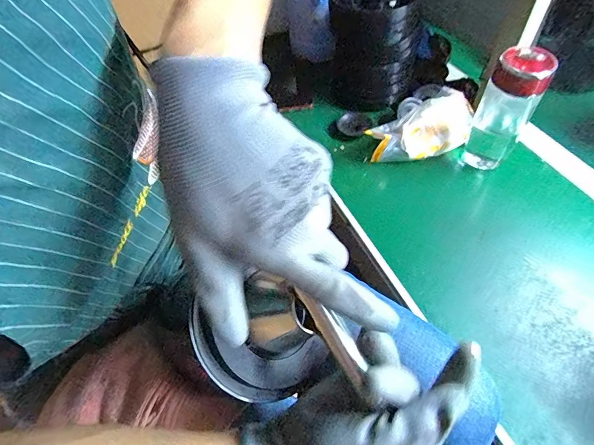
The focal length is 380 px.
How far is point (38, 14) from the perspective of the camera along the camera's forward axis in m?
0.163

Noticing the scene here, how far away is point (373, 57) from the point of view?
65.5 cm

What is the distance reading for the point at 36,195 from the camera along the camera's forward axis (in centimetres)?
18.9

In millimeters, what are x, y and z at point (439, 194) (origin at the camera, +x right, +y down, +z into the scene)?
(225, -44, 593)

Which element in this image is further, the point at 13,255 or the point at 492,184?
the point at 492,184

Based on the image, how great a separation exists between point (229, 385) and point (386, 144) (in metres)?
0.439

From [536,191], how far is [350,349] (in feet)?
1.567

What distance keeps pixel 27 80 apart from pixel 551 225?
0.600 meters

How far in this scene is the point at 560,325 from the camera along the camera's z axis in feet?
1.464

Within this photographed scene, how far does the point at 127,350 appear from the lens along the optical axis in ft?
1.167

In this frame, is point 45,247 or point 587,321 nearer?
point 45,247

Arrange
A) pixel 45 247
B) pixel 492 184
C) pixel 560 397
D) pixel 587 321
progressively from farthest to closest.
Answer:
pixel 492 184 → pixel 587 321 → pixel 560 397 → pixel 45 247

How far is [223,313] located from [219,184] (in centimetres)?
6.8

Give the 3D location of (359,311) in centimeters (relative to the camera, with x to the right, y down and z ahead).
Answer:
(3.5, 5.0, 21.0)

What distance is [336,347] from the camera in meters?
0.242

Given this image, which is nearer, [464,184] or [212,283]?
[212,283]

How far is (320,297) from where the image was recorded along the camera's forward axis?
0.207m

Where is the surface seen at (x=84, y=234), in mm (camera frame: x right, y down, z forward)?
(-134, 8, 237)

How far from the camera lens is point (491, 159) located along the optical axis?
0.596m

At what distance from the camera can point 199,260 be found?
0.200m

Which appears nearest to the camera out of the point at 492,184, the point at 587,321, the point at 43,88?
the point at 43,88

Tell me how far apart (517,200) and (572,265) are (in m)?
0.117

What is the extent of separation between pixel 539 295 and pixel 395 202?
23.2 cm
